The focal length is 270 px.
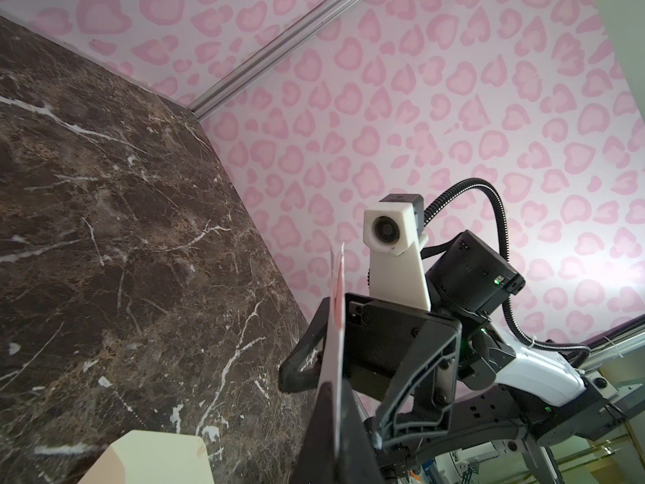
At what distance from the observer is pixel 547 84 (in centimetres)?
62.9

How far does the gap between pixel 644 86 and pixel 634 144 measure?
0.399 ft

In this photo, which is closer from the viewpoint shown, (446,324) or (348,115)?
(446,324)

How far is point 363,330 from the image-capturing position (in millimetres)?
217

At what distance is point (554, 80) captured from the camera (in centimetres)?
62.6

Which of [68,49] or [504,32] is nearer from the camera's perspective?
[68,49]

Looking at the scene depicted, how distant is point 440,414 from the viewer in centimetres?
17.1

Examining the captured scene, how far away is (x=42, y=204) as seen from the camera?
0.274 m

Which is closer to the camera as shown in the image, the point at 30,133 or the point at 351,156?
the point at 30,133

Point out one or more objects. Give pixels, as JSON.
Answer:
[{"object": "letter", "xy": [334, 343]}]

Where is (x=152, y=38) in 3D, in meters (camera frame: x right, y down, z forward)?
(-0.305, -0.343, 0.500)

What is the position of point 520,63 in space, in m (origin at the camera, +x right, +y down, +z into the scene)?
(0.478, -0.401, 0.630)

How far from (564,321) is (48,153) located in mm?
1059

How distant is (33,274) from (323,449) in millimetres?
304

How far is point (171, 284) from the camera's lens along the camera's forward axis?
372 millimetres

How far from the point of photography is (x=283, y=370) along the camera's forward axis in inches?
6.44

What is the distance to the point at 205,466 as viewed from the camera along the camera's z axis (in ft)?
0.957

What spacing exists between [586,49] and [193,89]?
0.936 metres
